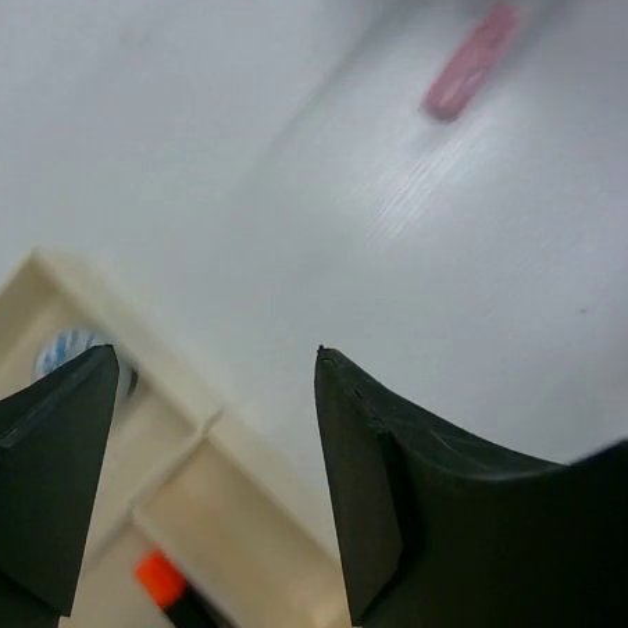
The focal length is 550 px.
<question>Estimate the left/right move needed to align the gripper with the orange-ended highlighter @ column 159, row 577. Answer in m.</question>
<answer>left: 0.050 meters</answer>
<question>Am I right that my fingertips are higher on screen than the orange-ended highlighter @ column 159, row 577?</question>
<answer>yes</answer>
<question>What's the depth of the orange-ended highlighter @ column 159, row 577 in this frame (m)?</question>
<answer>0.397 meters</answer>
